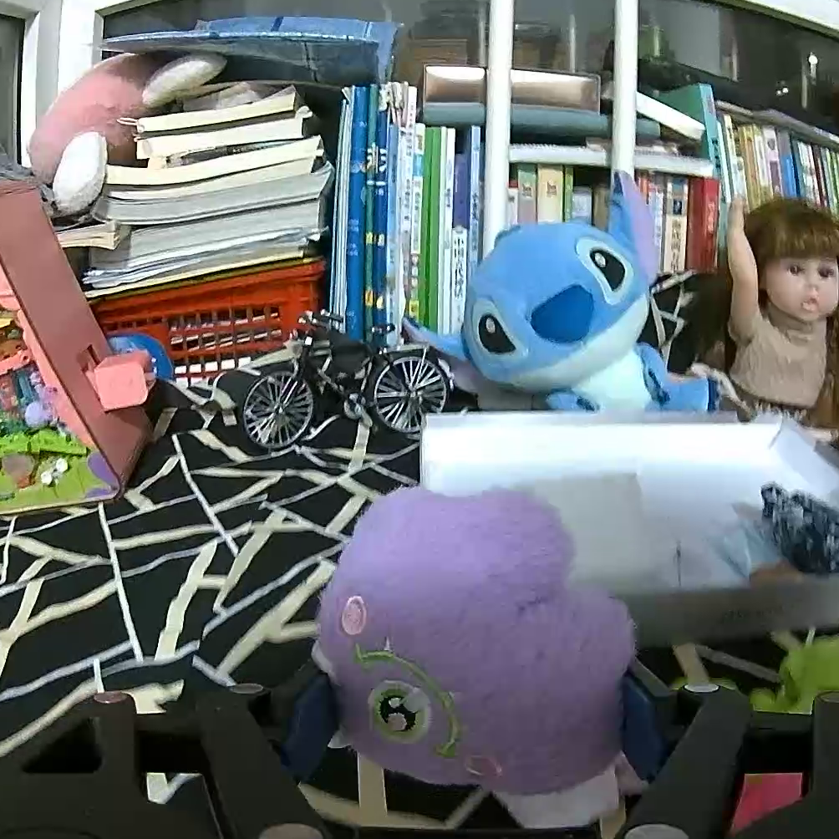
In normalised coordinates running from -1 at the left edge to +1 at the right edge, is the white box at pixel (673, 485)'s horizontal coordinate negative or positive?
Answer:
positive
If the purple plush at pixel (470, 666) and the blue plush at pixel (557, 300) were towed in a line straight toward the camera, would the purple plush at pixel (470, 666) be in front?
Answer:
yes
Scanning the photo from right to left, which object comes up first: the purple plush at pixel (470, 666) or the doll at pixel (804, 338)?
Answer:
the doll
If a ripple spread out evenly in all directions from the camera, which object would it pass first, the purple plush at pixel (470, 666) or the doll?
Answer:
the purple plush
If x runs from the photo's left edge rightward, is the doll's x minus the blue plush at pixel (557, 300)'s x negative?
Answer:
no
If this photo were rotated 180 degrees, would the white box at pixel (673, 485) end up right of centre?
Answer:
no
